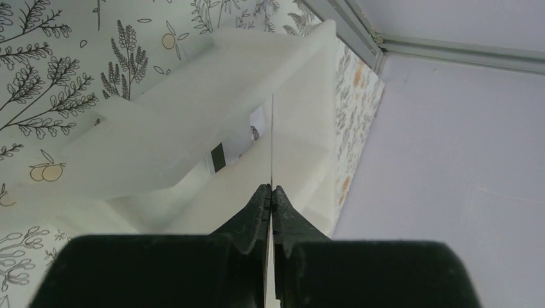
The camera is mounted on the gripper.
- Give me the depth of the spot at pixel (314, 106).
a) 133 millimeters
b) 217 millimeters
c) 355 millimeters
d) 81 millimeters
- b)
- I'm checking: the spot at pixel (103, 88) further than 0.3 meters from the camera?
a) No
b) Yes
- a)
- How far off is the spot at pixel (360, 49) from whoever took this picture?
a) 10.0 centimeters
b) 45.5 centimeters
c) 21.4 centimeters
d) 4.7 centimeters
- b)
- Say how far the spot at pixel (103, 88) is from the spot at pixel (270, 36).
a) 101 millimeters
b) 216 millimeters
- a)
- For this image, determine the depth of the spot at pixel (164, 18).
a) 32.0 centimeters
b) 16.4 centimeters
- b)
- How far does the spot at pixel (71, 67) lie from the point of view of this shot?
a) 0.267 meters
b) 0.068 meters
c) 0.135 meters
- c)
